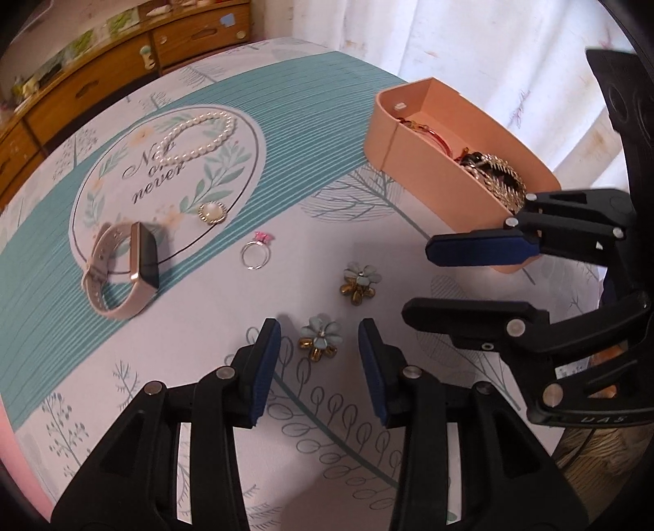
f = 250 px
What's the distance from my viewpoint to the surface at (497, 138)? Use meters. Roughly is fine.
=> 0.19 m.
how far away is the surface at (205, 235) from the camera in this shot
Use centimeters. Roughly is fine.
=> 15 cm.
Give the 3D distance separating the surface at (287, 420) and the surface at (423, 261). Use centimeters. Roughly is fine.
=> 13 cm.
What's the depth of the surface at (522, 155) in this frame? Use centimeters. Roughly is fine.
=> 18 cm.
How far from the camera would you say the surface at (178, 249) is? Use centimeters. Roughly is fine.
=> 14 cm.
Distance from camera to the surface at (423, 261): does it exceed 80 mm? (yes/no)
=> Yes.
